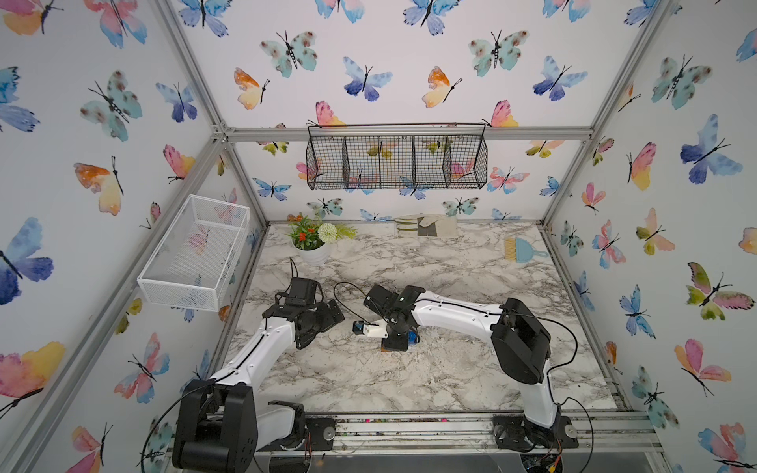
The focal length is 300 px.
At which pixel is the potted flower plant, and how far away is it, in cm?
(311, 239), 98.0 cm
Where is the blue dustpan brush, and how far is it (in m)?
(518, 250), 1.138 m
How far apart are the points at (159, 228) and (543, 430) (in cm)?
96.0
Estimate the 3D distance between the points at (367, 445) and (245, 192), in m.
0.929
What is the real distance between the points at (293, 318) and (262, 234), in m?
0.768
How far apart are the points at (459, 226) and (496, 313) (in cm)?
74.7
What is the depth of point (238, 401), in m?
0.410
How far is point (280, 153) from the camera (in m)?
1.030
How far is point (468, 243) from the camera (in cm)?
116.8
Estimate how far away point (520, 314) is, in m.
0.514
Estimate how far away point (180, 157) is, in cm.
80.9
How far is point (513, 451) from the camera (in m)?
0.724
